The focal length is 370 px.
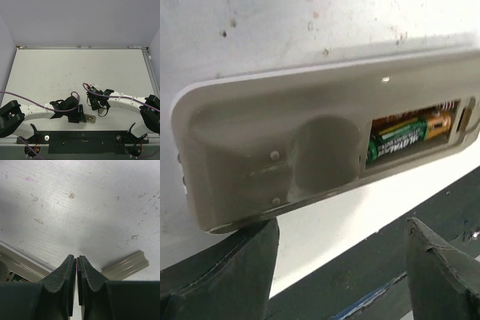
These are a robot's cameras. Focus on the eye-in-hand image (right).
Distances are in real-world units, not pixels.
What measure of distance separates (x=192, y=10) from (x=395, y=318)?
0.877ft

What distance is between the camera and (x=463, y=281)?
0.08 m

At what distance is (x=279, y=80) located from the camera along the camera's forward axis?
0.11 m

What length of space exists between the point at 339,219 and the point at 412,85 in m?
0.08

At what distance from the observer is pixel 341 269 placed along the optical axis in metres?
0.21

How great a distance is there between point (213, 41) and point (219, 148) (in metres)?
0.03

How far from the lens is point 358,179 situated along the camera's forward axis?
13.8 centimetres

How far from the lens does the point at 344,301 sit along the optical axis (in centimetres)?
22.6

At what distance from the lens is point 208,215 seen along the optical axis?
0.381 feet

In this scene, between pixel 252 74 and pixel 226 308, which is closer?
pixel 226 308

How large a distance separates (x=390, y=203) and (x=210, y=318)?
0.13 m

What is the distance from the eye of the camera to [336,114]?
0.395ft

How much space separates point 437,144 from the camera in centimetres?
15.7

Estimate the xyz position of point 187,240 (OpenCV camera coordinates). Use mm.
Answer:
(-48, 29, 135)

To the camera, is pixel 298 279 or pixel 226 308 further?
pixel 298 279

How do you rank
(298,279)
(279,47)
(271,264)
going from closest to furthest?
(279,47) < (271,264) < (298,279)

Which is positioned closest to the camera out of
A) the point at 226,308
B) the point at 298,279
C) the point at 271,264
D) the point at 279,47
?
the point at 226,308

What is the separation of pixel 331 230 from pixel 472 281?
10.7 cm

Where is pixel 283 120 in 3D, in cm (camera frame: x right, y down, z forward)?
(-1.1, -1.2, 11.3)

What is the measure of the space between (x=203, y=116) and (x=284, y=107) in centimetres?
2.3

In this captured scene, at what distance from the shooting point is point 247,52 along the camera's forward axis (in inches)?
4.37

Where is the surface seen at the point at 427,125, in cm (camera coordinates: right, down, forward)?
(4.4, -1.4, 14.6)

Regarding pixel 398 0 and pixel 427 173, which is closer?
pixel 398 0
